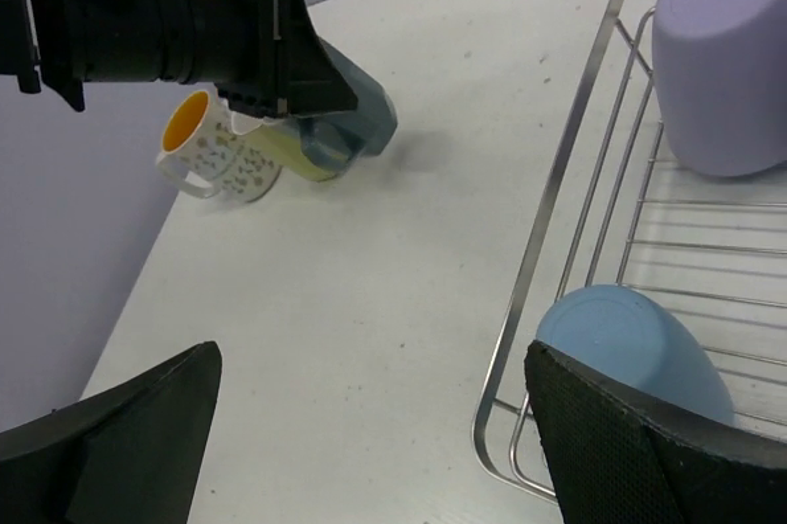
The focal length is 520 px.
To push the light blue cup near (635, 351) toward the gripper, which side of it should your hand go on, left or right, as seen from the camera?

Right

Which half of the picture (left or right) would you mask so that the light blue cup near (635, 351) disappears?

Right

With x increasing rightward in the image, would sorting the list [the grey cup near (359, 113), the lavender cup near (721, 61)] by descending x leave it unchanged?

No

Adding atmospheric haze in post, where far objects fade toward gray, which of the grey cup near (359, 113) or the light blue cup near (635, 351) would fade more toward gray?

The grey cup

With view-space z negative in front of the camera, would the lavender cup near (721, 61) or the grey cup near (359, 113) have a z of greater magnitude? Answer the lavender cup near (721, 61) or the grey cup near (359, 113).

The grey cup

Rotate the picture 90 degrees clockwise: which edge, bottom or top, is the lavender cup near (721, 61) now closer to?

Bottom

